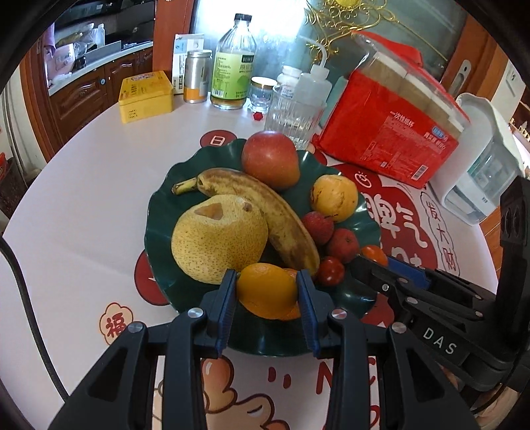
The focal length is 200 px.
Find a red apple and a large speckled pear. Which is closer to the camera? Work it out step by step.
Red apple: pixel (270, 158), depth ≈ 18.8 cm
Large speckled pear: pixel (218, 238), depth ≈ 12.4 cm
Comparison: 12.4 < 18.8
Answer: large speckled pear
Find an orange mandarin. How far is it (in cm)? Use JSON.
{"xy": [266, 289], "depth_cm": 10.3}
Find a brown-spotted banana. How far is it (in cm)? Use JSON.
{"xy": [280, 216], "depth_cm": 17.1}
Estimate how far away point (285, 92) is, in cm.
33.2
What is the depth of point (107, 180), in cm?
20.0
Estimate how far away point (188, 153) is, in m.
0.253
